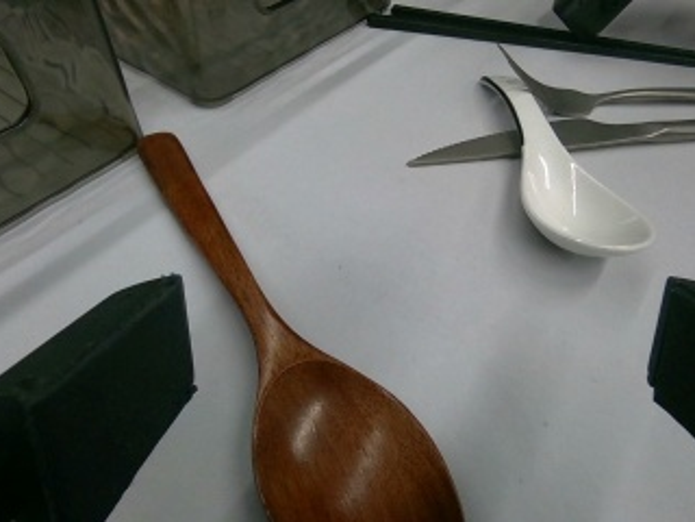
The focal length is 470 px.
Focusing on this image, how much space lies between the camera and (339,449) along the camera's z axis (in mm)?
116

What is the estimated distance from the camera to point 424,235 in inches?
6.95

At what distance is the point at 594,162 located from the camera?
0.209 metres

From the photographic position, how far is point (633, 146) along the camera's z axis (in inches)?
8.52

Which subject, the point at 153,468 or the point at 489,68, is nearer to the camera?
the point at 153,468

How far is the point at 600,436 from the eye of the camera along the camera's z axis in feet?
0.432

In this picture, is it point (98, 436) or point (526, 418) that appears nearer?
point (98, 436)

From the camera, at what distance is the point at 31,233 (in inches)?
6.66

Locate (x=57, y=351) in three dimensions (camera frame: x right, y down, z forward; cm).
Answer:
(-3.9, 1.2, 6.6)

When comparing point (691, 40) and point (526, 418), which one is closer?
point (526, 418)

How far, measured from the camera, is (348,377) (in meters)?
0.129

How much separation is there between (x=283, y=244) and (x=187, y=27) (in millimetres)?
96

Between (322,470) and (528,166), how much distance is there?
5.47 inches

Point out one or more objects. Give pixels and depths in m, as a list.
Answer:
- brown wooden spoon (331, 433): 0.118 m

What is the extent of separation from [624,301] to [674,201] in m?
0.068

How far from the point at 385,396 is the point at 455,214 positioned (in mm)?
86

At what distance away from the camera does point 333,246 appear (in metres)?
0.171

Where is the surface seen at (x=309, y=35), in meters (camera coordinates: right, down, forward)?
(-0.019, -0.114, 0.240)
